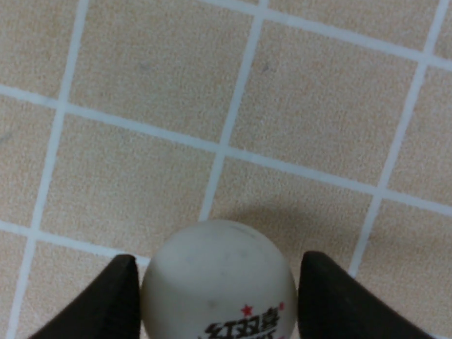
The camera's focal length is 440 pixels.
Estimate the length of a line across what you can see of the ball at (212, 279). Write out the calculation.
Actual span ~ 3.7 cm
Edges: (143, 279), (293, 279)
Span in the image = 293 - 143 = 150 px
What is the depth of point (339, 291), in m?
0.092
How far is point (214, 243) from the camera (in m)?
0.105
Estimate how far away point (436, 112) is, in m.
0.127
